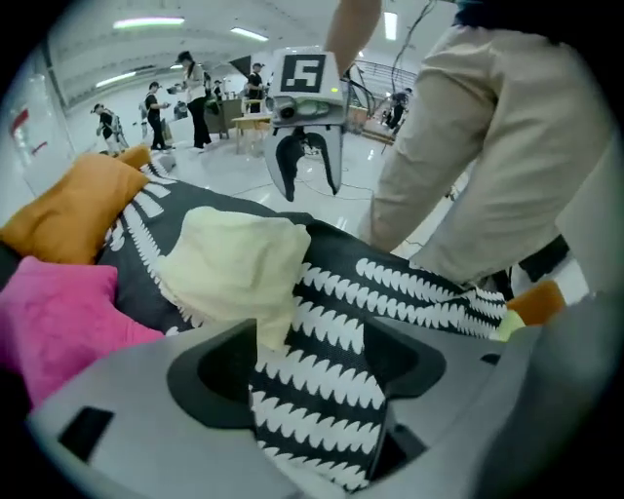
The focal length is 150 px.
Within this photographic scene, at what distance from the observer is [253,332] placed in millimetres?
72

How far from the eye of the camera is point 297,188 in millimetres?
1252

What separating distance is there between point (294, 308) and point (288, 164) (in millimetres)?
220

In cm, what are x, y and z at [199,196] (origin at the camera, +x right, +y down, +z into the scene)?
(-33.3, -15.2, 35.9)

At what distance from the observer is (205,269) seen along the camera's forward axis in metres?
0.179

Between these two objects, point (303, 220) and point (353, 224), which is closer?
point (303, 220)

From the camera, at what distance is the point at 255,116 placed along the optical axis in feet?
4.457

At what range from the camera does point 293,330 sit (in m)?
0.177

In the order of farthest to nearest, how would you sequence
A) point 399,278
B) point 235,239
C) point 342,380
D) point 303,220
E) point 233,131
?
point 233,131, point 303,220, point 399,278, point 235,239, point 342,380

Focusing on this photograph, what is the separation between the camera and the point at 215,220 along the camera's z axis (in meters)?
0.209

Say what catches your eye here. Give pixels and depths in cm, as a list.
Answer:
- shorts (234, 269): 17.7 cm

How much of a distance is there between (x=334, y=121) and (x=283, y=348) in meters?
0.301

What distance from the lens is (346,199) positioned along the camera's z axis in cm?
121.9

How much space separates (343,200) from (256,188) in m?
0.771

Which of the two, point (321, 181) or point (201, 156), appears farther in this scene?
point (201, 156)

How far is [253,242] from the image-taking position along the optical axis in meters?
0.198

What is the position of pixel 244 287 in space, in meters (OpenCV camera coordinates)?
(-0.083, 0.050, 0.168)

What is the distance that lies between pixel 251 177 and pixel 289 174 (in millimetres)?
1395
